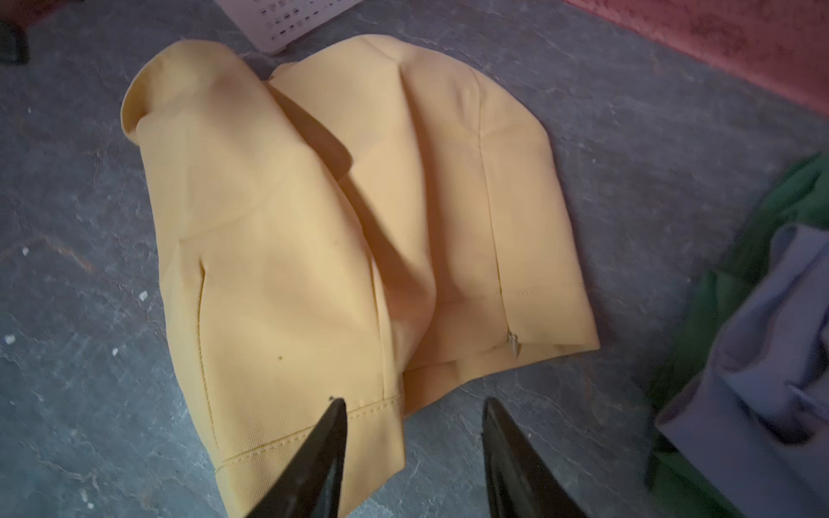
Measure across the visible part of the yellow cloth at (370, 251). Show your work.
True span ≈ 28.2 cm
Edge pixels: (163, 302), (564, 204)
Span in pixels = √((564 - 163)² + (302 - 204)²) = 413 px
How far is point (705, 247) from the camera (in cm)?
22.0
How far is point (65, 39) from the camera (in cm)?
38.4
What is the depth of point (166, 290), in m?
0.18
